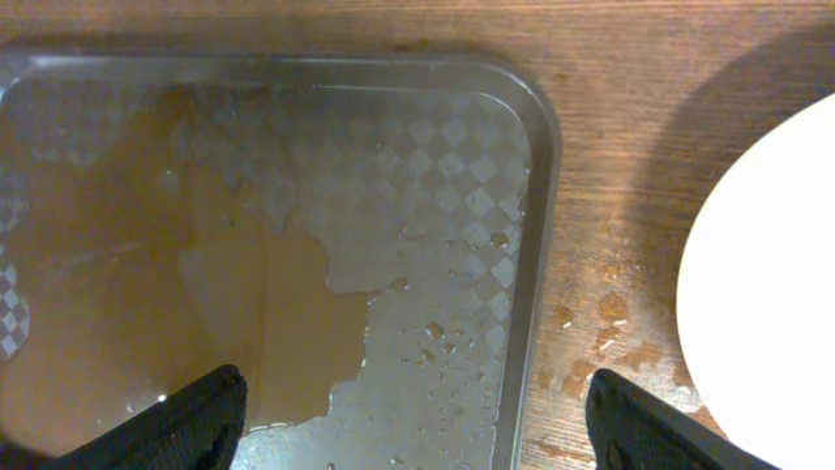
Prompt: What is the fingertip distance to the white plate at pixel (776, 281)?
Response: 7.5 in

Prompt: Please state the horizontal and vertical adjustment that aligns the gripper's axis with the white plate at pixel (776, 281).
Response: 6.4 in to the right, 1.1 in down

